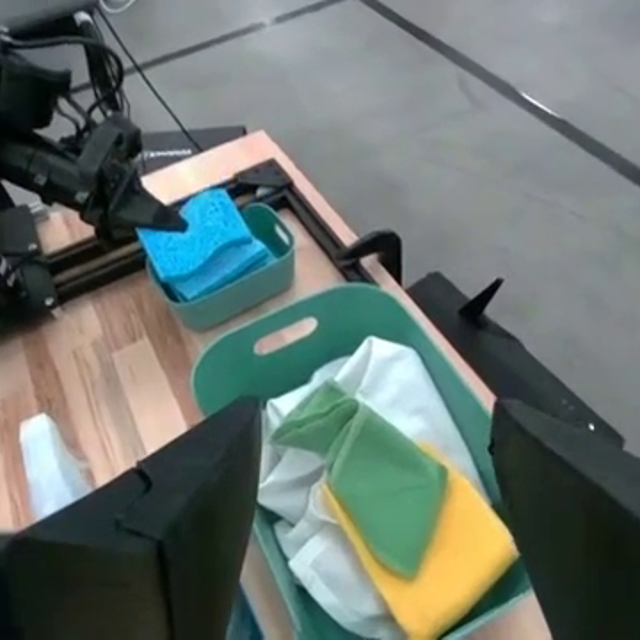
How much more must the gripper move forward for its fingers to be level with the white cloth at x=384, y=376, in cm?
Roughly 31.7 cm ahead of the tips.
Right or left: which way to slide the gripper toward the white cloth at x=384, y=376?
Easy: right.
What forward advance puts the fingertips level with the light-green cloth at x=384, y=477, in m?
0.250 m along the approach axis.
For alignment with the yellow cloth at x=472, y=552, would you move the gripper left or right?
Pretty sure it's right.
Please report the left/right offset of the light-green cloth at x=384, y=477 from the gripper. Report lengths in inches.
For the light-green cloth at x=384, y=477: 1.2 in to the right.
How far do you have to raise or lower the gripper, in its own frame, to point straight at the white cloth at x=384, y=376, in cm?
The gripper's vertical error to the white cloth at x=384, y=376, expressed in its own frame, is 14.3 cm down.
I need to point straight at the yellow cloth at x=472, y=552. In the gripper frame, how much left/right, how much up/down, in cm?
In the gripper frame, pointing the fingers straight at the yellow cloth at x=472, y=552 calls for a shift of 8.9 cm to the right and 22.8 cm down.
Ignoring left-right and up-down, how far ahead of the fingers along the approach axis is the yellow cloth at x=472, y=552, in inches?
Still 8.5 in.
